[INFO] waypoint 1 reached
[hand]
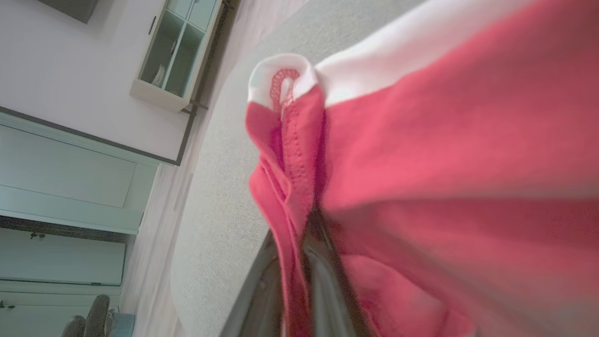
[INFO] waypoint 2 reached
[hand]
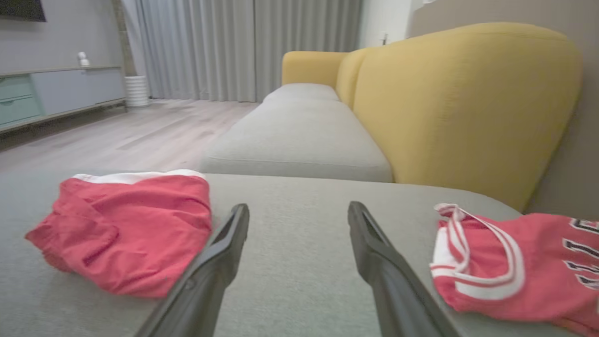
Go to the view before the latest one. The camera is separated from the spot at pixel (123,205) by 234 cm.
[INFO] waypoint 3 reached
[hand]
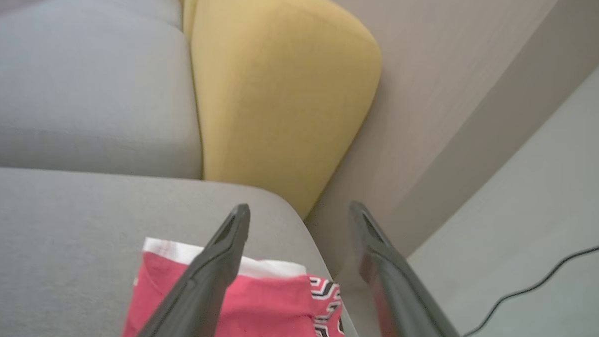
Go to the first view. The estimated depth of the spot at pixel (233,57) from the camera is 180 cm.
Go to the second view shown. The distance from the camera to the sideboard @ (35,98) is 182 cm.
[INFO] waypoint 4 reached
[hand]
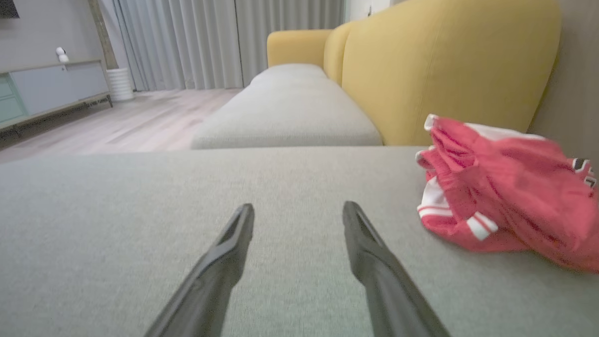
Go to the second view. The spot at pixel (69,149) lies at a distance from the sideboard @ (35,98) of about 58 cm.
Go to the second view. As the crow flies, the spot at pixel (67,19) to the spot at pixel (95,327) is 345 cm.
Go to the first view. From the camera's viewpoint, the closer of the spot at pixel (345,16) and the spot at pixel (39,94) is the spot at pixel (345,16).
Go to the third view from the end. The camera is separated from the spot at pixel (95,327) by 18 cm.
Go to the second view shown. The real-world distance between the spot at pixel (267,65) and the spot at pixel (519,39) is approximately 352 cm.
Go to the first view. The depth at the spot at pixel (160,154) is 203 cm.
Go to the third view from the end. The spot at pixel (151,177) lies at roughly 28 cm from the camera.
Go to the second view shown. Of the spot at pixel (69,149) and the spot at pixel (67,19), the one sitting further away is the spot at pixel (67,19).
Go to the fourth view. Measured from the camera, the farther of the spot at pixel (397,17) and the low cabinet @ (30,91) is the low cabinet @ (30,91).
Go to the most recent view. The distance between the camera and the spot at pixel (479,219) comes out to 22 cm.
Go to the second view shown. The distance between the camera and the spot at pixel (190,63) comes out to 366 cm.
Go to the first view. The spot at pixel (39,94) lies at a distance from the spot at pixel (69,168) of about 74 cm.
